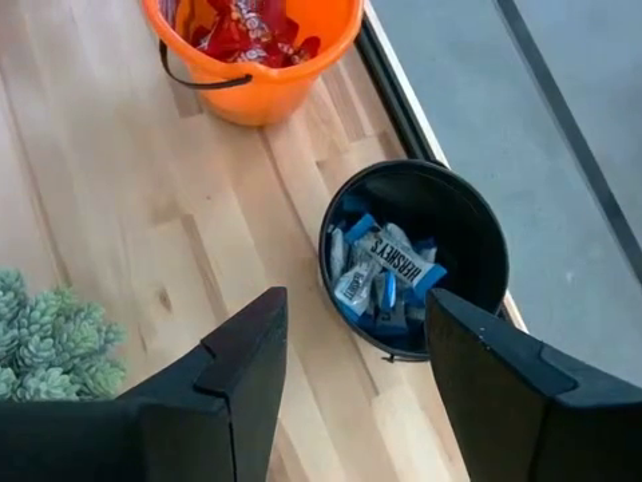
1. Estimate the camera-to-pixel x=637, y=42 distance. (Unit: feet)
about 5.7 feet
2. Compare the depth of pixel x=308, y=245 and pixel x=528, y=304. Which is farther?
pixel x=528, y=304
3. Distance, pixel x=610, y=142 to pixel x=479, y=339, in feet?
about 6.1 feet
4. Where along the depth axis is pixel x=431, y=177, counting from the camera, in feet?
about 1.1 feet
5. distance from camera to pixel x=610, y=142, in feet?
about 5.2 feet
